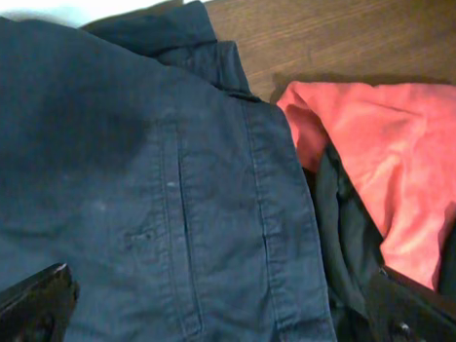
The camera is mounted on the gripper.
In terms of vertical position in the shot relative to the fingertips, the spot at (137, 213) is further up.
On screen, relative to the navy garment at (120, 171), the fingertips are lower.
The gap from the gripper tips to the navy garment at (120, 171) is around 12.4 cm.
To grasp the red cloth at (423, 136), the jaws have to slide right.
